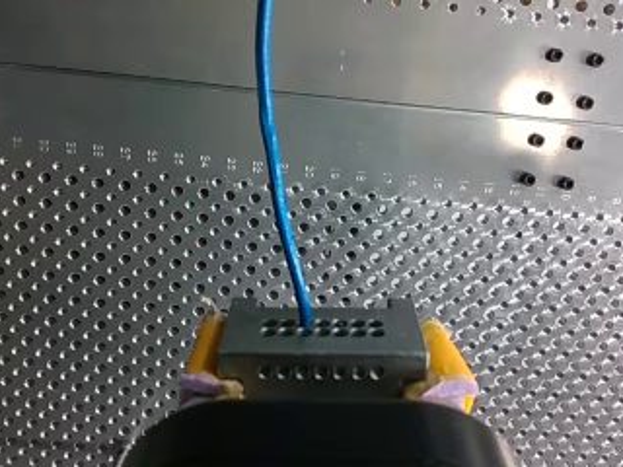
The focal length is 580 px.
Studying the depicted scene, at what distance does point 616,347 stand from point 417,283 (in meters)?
0.180

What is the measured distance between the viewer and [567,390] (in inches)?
19.90

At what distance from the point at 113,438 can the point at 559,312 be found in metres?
0.400

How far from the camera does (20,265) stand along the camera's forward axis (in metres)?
0.471

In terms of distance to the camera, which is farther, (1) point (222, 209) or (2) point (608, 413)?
(2) point (608, 413)

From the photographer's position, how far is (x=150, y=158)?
0.448 m

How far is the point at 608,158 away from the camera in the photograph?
0.447m

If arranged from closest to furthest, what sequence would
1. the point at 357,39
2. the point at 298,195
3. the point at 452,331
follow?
the point at 357,39
the point at 298,195
the point at 452,331

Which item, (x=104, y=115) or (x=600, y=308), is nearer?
(x=104, y=115)

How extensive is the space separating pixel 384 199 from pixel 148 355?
0.237 meters

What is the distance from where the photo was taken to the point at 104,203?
457 millimetres

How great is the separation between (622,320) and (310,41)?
13.34 inches

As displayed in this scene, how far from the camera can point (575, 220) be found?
46.2 centimetres

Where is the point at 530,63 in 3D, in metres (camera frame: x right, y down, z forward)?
(0.158, -0.123, 0.428)

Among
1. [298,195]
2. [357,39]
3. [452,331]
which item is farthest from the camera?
[452,331]

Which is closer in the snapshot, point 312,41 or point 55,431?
point 312,41

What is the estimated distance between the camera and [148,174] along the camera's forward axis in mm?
451

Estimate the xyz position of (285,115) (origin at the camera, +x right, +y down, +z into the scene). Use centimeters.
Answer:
(-2.0, -8.7, 43.8)

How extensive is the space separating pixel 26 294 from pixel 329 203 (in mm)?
259

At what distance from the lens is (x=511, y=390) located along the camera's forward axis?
1.662ft

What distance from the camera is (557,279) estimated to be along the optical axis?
0.475m

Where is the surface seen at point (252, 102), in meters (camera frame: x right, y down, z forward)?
(-0.044, -0.097, 0.436)

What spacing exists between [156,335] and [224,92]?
20.7cm
